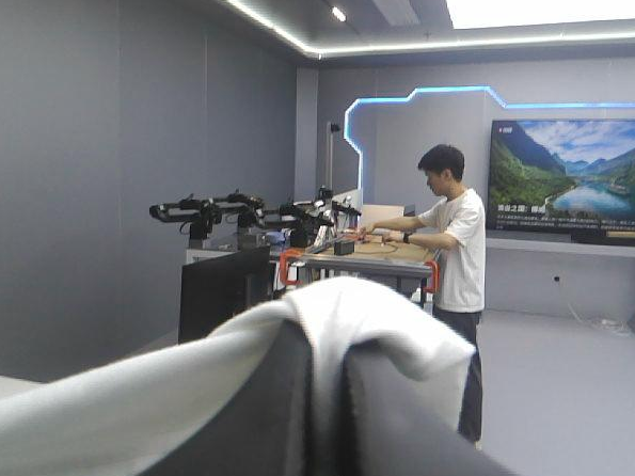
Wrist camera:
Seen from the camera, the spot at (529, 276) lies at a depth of 4.94 m.
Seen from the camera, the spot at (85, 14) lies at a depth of 2.79 m.
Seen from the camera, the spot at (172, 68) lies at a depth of 3.55 m.
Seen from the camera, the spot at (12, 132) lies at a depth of 2.45 m.
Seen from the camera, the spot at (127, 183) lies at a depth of 3.25 m.
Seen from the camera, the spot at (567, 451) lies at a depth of 2.74 m.
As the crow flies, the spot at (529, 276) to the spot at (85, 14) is 4.16 m.
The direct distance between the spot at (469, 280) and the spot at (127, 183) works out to 2.10 m.
